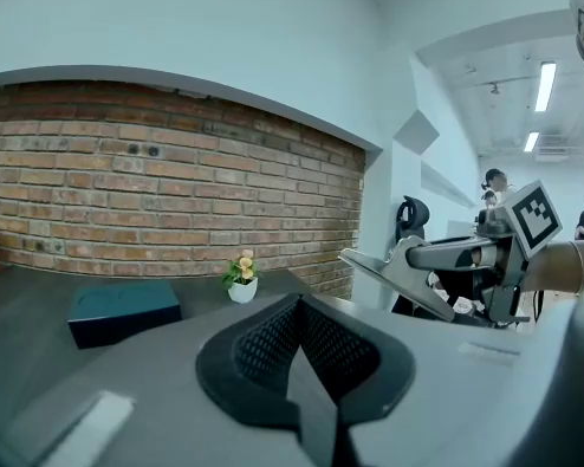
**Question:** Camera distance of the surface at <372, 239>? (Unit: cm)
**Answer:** 98.1

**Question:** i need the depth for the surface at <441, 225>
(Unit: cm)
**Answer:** 195.8

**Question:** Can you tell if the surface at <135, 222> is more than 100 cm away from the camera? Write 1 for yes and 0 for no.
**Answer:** 0

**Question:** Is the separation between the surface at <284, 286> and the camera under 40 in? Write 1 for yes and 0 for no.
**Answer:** 1

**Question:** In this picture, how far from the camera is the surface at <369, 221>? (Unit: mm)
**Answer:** 994

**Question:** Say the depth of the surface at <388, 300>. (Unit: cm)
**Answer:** 98.2

